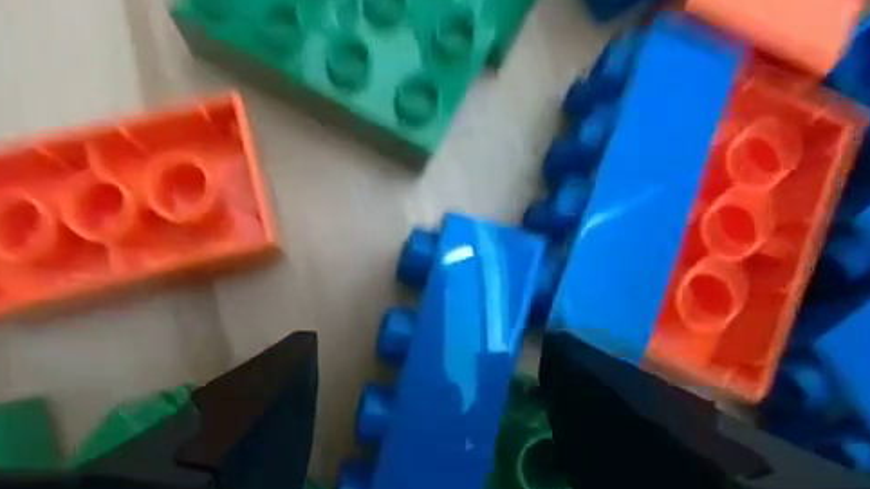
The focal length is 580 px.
Printed on a clear overhead transparency and flipped over, which side of the orange brick at x=91, y=206 would the tilted blue brick at x=444, y=376 show up on, left or right? Return JSON.
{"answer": "left"}
If the tilted blue brick at x=444, y=376 and the orange brick at x=91, y=206 are sorted by x with reverse=True, which ends up last, the tilted blue brick at x=444, y=376 or the orange brick at x=91, y=206? Return JSON.
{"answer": "the orange brick"}
Sweeping your gaze down the frame from its upper edge, which would you notice first, the orange brick at x=91, y=206 or the tilted blue brick at x=444, y=376? Return JSON.
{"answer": "the orange brick"}
If someone viewed this photo upside down, would the orange brick at x=91, y=206 look higher than the tilted blue brick at x=444, y=376 to them? Return JSON.
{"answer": "no"}
